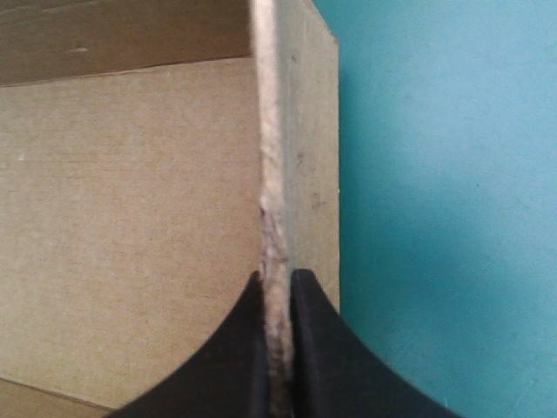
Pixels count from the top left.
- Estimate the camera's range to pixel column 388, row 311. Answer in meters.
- 0.191 m
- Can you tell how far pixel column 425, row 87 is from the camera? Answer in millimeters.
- 185 mm
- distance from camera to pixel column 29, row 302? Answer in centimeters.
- 25.8 cm
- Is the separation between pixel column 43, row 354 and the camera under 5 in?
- no
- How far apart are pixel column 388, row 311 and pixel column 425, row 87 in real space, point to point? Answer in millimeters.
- 99 mm
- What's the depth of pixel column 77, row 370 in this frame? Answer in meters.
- 0.248 m
